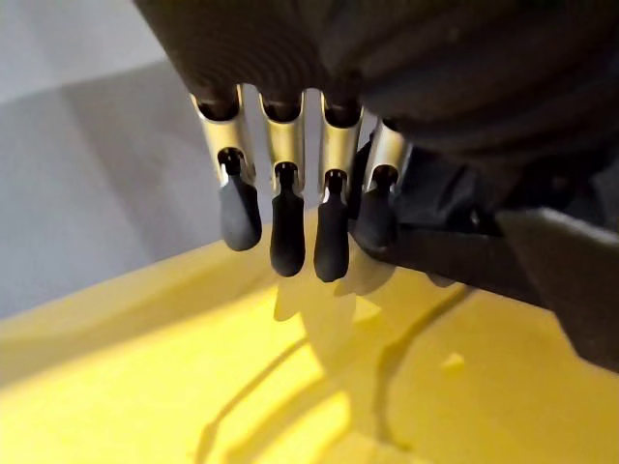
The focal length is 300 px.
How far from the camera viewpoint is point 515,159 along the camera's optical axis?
0.273 ft

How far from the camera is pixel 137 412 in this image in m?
0.108

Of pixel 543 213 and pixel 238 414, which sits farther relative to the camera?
pixel 238 414

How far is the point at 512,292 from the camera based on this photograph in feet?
0.270

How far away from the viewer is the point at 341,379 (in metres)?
0.106

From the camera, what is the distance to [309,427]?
97 mm

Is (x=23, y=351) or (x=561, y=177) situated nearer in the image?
(x=561, y=177)

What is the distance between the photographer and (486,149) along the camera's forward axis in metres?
0.085

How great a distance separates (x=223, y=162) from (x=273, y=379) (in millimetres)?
84

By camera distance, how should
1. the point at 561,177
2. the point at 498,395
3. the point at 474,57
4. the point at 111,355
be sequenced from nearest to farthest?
the point at 474,57, the point at 561,177, the point at 498,395, the point at 111,355

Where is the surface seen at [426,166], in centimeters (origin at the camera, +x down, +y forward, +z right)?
(-3.2, 11.8, 4.3)

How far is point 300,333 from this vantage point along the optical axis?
0.121 m

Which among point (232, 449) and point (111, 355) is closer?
point (232, 449)

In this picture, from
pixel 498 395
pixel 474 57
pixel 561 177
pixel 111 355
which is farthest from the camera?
pixel 111 355

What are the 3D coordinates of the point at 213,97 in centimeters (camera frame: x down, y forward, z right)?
(-4.5, 8.9, -3.0)

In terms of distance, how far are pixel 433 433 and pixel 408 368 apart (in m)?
0.020

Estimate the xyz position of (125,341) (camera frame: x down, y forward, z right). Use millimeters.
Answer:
(41, 136, -86)

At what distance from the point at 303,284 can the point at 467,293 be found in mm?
69

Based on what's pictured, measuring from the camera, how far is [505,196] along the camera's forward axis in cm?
7.9

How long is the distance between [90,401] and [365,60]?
5.68 inches

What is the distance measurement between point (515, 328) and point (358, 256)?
0.221ft

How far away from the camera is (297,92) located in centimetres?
8.0

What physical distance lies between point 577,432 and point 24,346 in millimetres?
227
